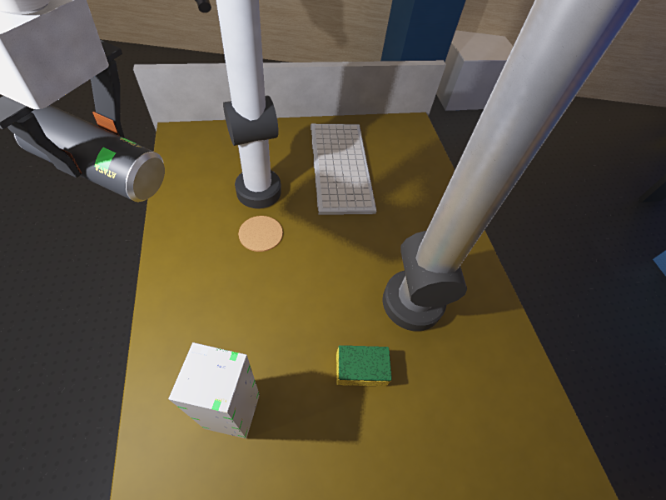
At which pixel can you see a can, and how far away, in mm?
(101, 154), 349 mm

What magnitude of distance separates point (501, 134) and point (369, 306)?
42.6 cm

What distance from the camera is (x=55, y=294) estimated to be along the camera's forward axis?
1571mm

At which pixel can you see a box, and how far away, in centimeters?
(216,390), 42.0 centimeters

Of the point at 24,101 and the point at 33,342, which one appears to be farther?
the point at 33,342

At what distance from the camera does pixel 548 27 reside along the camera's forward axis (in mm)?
288

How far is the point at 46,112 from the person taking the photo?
1.185 feet

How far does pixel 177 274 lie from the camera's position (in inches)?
28.29

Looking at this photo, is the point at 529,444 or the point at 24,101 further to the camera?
the point at 529,444

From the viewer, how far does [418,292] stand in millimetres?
582

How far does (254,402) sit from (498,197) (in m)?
0.452

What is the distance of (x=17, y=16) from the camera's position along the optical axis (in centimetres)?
25.2

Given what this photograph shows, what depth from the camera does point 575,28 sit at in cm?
27.7

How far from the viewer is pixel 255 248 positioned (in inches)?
30.01

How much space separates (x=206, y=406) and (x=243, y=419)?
0.121 m

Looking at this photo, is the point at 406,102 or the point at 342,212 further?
the point at 406,102

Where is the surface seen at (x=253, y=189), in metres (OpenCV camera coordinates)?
(-0.171, -0.130, 0.803)

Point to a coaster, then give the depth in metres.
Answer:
(260, 233), 0.784 metres

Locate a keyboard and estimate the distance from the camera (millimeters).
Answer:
(341, 170), 893 millimeters

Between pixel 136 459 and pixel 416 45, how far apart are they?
2139 mm

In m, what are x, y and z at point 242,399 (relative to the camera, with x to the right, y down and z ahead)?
(-0.115, 0.191, 0.477)
